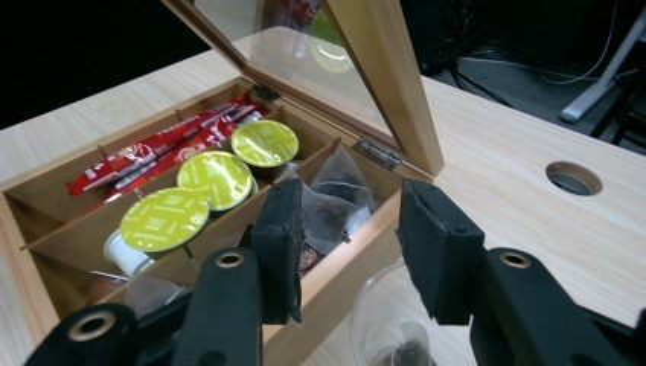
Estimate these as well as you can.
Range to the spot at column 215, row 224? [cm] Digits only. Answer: 20.8
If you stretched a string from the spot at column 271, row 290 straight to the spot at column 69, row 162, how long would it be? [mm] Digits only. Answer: 263
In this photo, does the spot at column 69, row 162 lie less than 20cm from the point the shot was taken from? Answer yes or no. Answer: No.
